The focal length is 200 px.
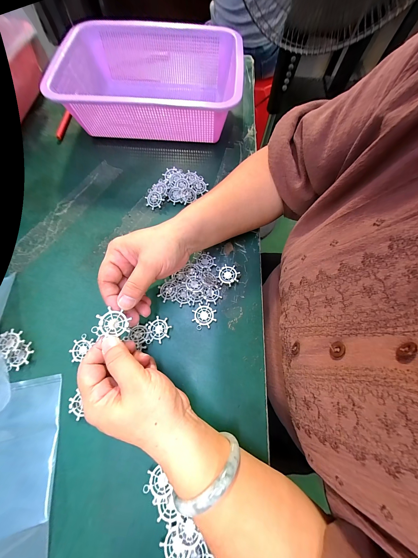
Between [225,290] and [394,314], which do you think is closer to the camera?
[394,314]

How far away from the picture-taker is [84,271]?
291mm

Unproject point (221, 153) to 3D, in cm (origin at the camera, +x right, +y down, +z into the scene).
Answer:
(2.3, -22.9, 37.2)

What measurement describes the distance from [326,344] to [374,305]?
49 mm

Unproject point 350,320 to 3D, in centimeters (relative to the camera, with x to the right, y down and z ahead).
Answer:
(11.5, 3.4, 16.6)

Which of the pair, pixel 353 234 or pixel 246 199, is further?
pixel 246 199

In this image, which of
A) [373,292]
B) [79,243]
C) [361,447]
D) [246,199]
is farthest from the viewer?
[79,243]

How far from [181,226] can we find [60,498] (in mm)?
306

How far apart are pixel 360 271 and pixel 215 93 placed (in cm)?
47.3

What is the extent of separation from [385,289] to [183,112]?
345mm

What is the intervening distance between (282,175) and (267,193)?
0.03 meters

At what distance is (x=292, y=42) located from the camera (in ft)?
1.56

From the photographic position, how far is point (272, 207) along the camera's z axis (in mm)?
276

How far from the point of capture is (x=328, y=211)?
8.34 inches

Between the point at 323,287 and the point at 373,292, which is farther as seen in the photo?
the point at 323,287

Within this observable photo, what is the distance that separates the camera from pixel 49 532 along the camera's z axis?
197mm

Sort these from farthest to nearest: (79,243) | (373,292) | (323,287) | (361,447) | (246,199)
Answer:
1. (79,243)
2. (246,199)
3. (323,287)
4. (373,292)
5. (361,447)

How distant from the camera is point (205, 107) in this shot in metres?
0.29

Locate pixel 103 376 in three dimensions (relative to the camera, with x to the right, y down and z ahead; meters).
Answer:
(-0.095, 0.087, 0.183)

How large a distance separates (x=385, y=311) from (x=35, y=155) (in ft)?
1.81

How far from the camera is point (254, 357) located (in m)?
0.25

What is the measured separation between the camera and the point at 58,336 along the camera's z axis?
0.857ft

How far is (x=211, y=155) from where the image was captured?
14.59 inches
